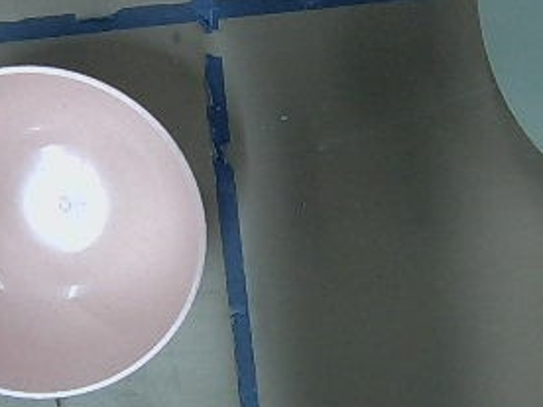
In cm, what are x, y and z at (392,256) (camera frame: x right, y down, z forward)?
(6.3, 2.8, 47.5)

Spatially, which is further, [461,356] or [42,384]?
[461,356]

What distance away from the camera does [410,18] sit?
0.448 metres

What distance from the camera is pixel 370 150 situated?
0.462m

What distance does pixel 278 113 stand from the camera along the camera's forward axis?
456 mm

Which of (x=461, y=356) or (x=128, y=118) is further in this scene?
(x=461, y=356)

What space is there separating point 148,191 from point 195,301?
6.8 cm

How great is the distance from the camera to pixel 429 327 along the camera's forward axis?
19.05 inches

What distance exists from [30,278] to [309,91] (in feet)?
0.552

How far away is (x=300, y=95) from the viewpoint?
0.454m

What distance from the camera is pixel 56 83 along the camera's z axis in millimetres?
400

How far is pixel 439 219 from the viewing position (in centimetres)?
47.1

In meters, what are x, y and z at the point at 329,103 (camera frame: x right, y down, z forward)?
(0.029, -0.050, 0.456)

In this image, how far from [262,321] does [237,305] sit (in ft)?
0.053

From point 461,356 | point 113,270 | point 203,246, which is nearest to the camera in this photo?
point 203,246

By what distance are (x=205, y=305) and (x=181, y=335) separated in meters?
0.020

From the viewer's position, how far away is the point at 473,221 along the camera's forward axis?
472mm

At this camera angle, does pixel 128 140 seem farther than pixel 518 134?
No

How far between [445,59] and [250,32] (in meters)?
0.098

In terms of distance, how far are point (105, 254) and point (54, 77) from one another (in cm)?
10.2

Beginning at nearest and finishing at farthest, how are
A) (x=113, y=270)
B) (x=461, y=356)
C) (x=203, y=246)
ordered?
(x=203, y=246), (x=113, y=270), (x=461, y=356)

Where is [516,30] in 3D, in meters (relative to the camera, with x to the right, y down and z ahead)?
(0.104, -0.073, 0.387)

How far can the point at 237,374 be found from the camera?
0.485 m
